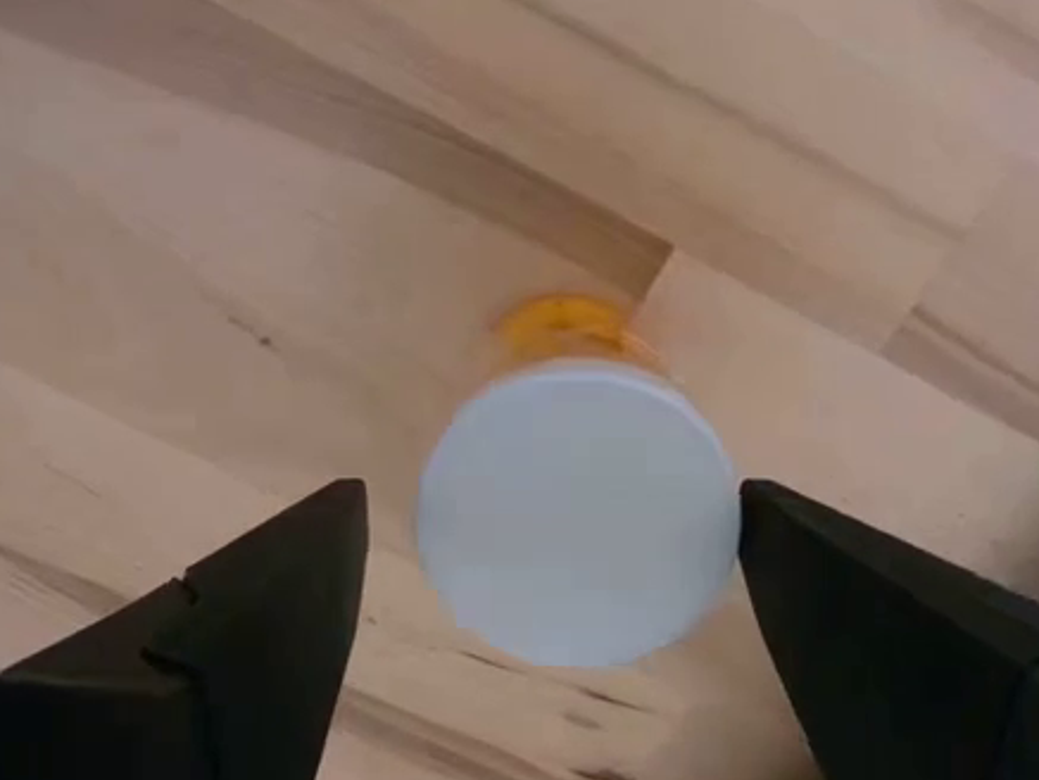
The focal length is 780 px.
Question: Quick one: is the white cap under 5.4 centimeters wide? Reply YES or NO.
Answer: YES

